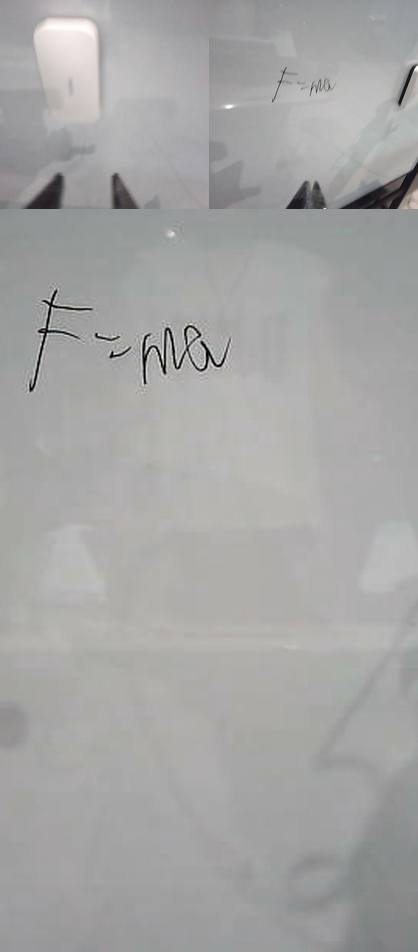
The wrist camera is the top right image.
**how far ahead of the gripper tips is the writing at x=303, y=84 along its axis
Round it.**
Roughly 10 in.

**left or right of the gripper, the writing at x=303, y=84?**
Easy: left.

